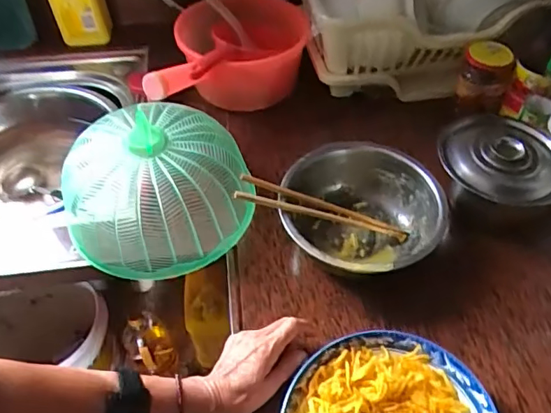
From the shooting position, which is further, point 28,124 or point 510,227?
point 28,124

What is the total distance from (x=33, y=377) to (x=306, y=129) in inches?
21.41

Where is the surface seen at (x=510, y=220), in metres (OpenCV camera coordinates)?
(0.303, 0.018, 0.627)

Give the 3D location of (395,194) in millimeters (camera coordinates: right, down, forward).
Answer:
(170, -17, 696)

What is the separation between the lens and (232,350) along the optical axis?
53.2cm

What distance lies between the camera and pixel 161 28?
1.035 m

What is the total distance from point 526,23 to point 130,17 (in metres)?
0.774

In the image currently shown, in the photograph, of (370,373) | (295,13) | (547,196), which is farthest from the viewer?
(295,13)

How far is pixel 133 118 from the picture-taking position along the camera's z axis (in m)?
0.668

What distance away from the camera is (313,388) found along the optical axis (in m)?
0.512

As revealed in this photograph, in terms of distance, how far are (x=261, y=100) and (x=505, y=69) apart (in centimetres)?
39.1

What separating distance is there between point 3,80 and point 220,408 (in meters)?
0.770

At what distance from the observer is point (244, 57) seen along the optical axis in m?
0.760

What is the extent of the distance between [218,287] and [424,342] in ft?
2.174

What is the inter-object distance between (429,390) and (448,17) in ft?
1.864

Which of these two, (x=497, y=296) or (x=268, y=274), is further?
(x=268, y=274)

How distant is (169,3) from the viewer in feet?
3.305

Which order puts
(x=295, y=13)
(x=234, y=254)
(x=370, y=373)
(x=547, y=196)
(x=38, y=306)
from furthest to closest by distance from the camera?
(x=38, y=306)
(x=295, y=13)
(x=234, y=254)
(x=547, y=196)
(x=370, y=373)

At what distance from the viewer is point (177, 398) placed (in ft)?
1.556

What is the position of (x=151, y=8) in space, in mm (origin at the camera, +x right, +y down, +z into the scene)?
(-243, -390, 1001)

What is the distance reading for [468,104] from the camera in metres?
0.735

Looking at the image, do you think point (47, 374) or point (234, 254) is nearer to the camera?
point (47, 374)

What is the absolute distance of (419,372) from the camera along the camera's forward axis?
0.511m
